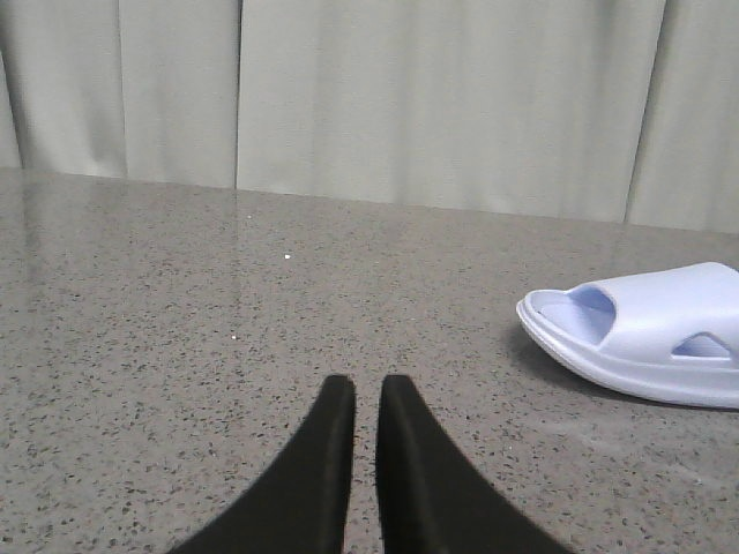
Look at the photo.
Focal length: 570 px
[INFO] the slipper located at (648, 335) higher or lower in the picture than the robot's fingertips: higher
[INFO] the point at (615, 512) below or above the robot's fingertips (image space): below
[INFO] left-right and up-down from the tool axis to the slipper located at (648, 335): 0.145 m right; 0.070 m down
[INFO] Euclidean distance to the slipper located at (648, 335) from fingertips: 0.228 m
